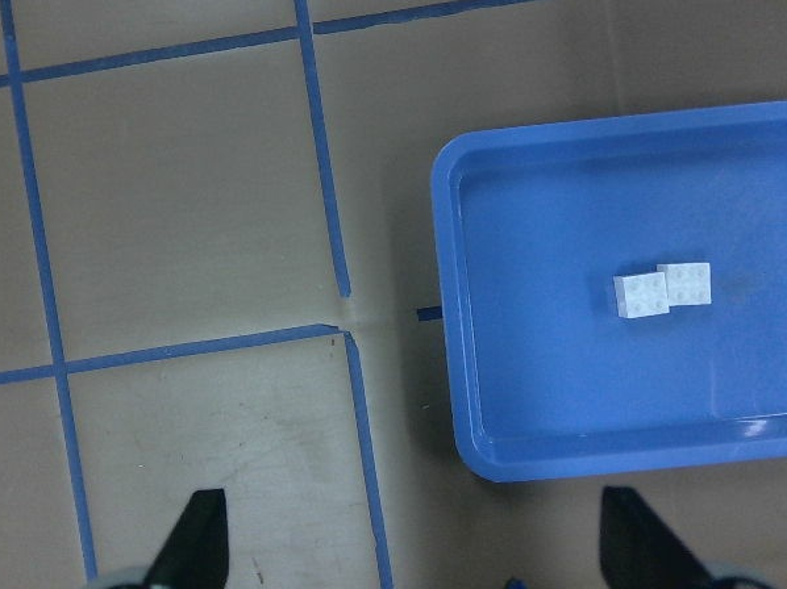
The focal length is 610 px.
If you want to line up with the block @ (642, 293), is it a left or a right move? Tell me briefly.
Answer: Should be right.
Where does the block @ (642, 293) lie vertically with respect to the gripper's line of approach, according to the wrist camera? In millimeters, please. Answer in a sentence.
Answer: Nudge it 9 mm up.
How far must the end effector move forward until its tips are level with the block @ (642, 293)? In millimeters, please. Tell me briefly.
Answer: 311 mm more.
